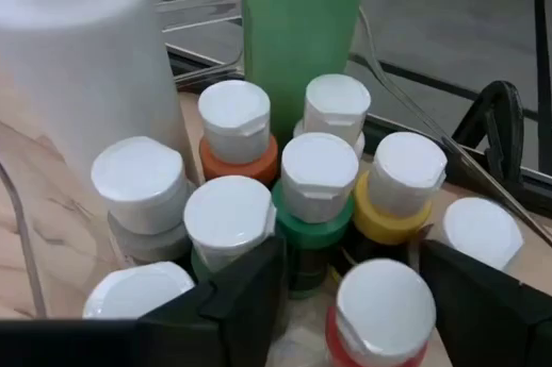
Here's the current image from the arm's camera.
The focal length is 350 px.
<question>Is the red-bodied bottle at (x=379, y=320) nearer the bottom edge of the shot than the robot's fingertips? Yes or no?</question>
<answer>Yes.</answer>
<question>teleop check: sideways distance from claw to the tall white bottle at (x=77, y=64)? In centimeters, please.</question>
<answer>Just about 7.8 centimeters left.</answer>
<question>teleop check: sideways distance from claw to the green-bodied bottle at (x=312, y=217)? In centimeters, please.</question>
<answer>Just about 1.4 centimeters left.</answer>
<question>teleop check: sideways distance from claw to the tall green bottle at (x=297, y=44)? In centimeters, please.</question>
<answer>Just about 2.0 centimeters left.</answer>
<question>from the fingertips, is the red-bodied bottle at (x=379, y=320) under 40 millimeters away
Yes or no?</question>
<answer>Yes</answer>
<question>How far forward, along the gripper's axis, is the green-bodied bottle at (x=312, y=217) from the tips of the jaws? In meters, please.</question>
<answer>The green-bodied bottle at (x=312, y=217) is 0.020 meters ahead.</answer>
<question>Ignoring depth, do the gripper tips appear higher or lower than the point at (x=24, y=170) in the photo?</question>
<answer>The gripper tips are lower in the photo.</answer>
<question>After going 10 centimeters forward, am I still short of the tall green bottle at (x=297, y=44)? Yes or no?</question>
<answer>No</answer>
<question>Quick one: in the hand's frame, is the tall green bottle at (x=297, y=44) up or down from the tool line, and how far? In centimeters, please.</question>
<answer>Move 6.3 centimeters up.</answer>
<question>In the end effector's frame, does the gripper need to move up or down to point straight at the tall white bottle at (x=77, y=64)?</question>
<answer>The gripper should go up.</answer>
